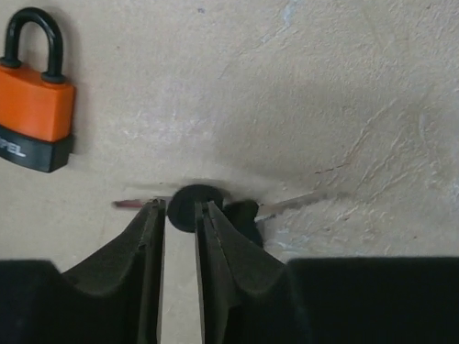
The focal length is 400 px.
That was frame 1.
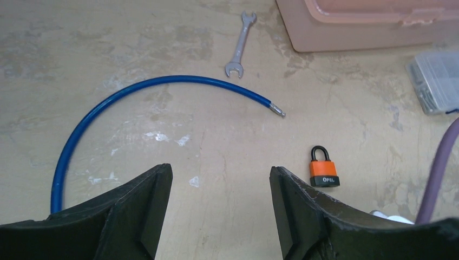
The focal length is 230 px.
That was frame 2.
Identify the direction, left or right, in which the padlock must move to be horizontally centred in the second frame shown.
Left.
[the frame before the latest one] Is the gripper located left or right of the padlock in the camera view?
Right.
